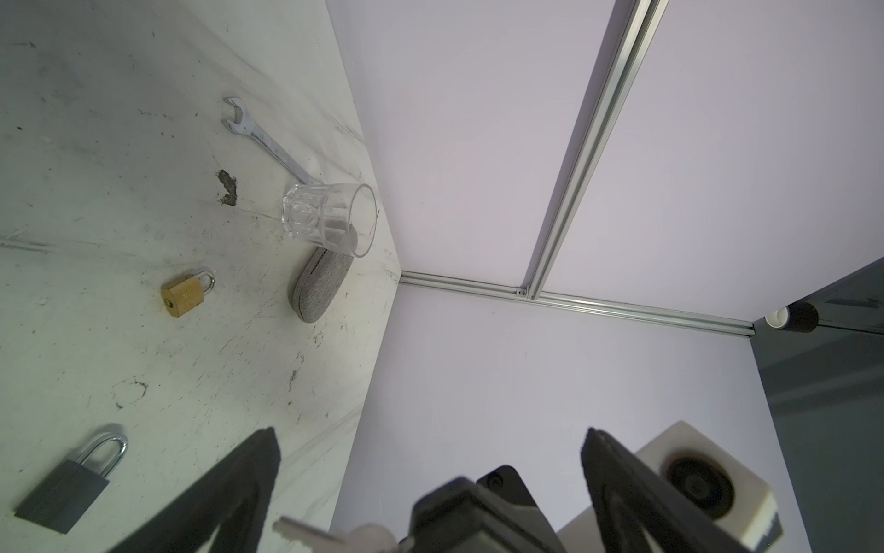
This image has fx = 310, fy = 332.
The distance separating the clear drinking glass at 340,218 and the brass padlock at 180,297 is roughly 15.5 cm.
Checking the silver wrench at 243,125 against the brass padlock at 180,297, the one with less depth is the brass padlock.
